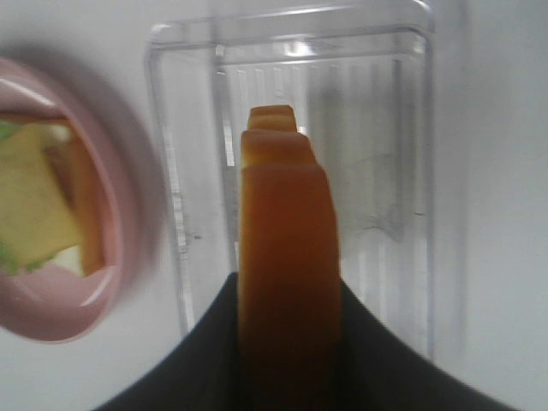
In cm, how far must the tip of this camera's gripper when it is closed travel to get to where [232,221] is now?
15.4

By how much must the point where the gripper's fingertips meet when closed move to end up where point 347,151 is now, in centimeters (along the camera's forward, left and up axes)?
(11.7, -4.0, 5.3)

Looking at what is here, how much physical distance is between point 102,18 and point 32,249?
0.535ft

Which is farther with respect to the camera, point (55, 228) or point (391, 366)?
point (55, 228)

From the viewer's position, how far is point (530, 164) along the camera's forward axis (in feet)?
0.681

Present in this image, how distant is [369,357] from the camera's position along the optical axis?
0.075 metres

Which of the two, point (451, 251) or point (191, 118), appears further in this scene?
point (191, 118)

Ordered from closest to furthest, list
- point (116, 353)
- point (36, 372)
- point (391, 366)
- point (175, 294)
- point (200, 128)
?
point (391, 366) < point (200, 128) < point (175, 294) < point (116, 353) < point (36, 372)

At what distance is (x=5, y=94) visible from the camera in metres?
0.303

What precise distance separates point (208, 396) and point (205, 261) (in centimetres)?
22.7

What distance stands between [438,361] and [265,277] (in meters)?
0.209

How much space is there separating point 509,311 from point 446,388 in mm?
190

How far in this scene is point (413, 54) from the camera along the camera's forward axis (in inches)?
8.45

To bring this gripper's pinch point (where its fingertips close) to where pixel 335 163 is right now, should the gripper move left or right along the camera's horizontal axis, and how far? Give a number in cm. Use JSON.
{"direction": "right", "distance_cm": 3.4}

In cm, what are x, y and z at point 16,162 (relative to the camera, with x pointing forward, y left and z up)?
(27.9, 16.6, 1.8)

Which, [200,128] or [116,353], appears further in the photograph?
[116,353]

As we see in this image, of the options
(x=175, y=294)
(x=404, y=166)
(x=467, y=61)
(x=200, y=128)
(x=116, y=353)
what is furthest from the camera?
(x=116, y=353)

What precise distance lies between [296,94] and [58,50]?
0.168 metres

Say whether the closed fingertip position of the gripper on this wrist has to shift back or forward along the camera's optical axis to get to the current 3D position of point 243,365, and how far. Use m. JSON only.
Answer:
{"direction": "back", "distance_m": 0.044}

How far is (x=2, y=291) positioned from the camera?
1.140ft

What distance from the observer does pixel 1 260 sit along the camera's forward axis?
316 mm

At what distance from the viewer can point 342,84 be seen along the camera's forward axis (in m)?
0.230

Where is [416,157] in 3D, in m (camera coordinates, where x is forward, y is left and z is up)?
(0.225, -0.074, 0.017)

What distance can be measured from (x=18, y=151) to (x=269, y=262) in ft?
0.850

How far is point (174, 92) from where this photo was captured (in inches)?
10.46

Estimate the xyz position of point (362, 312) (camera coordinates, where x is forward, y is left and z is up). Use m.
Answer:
(0.092, -0.019, -0.026)

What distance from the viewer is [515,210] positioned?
214 millimetres
